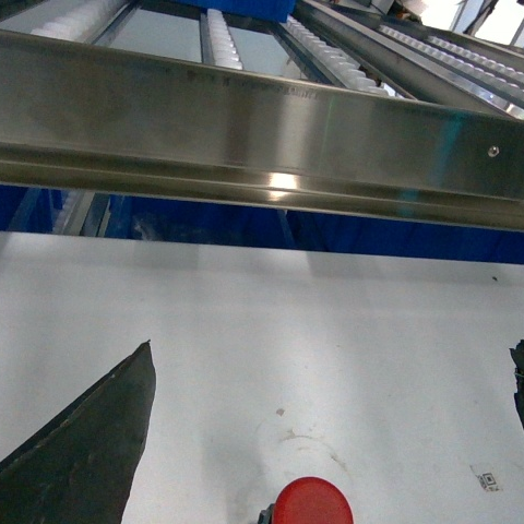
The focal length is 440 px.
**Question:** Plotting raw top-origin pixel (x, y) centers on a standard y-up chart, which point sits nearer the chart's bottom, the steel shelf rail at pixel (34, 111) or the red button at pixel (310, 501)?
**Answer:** the steel shelf rail

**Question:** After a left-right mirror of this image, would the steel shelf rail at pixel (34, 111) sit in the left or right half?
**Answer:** right

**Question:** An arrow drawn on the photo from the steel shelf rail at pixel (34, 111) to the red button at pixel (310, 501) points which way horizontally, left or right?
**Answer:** right

